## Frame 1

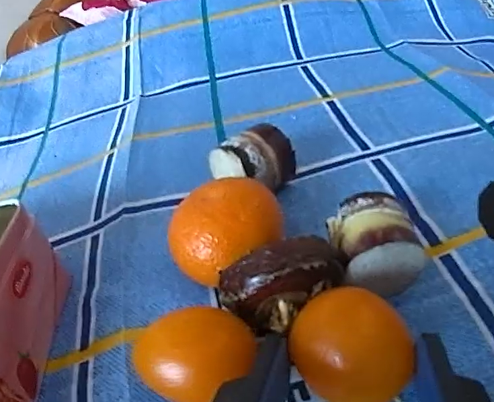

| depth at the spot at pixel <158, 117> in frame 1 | 300 mm |
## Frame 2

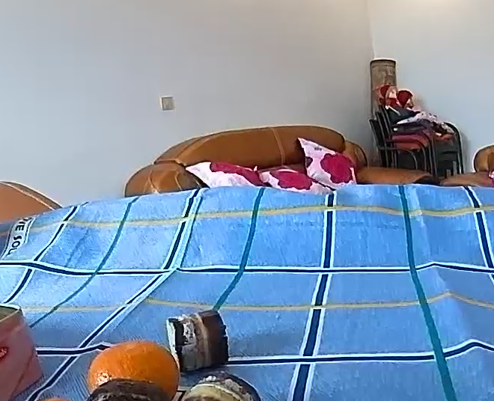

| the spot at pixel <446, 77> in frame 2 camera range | 4040 mm |
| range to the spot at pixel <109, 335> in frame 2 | 300 mm |
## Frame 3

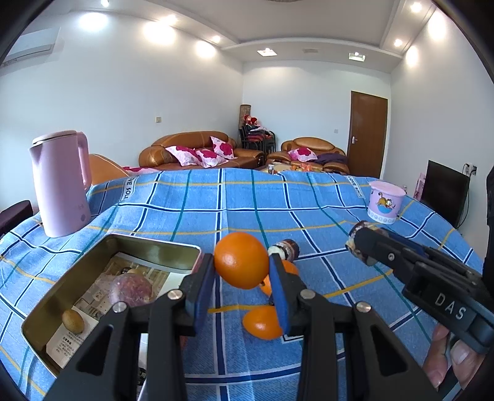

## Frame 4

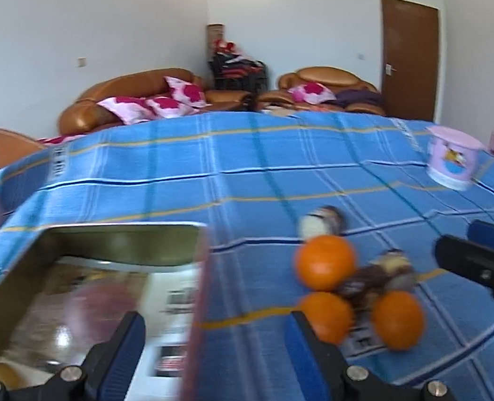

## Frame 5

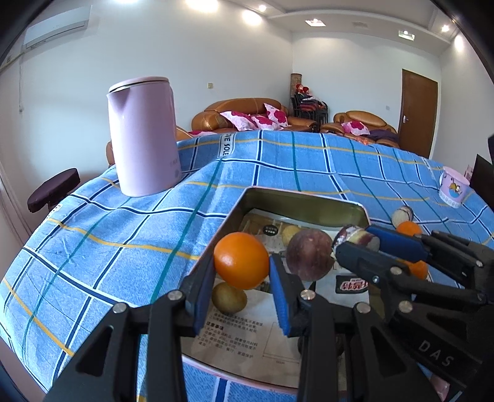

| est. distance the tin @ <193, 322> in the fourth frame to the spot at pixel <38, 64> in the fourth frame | 2657 mm |
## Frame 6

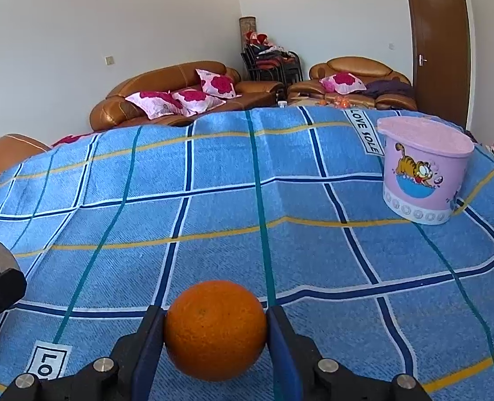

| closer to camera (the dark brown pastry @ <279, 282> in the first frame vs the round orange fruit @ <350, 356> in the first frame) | the round orange fruit |
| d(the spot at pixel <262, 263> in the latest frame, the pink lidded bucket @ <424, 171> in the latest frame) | 166 mm |
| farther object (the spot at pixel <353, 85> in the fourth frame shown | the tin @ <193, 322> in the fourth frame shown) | the spot at pixel <353, 85> in the fourth frame shown |
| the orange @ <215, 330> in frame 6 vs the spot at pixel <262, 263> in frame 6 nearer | the orange @ <215, 330> in frame 6 |
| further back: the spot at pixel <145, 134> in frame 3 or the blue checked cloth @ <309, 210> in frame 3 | the spot at pixel <145, 134> in frame 3 |
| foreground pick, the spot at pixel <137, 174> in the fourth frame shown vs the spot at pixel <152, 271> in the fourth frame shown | the spot at pixel <152, 271> in the fourth frame shown |
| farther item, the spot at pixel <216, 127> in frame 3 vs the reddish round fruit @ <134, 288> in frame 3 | the spot at pixel <216, 127> in frame 3 |
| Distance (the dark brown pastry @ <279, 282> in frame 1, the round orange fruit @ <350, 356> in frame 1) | 34 mm |
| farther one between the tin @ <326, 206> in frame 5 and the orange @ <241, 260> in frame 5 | the tin |
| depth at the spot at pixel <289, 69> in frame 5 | 3369 mm |
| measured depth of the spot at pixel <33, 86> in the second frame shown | 2362 mm |
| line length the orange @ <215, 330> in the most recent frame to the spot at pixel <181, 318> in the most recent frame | 16 mm |
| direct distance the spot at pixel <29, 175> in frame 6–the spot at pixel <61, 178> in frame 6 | 79 mm |
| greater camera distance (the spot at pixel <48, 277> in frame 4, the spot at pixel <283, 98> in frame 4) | the spot at pixel <283, 98> in frame 4 |
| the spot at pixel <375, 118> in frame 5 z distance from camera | 2679 mm |
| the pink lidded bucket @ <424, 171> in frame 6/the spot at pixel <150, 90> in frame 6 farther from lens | the spot at pixel <150, 90> in frame 6 |
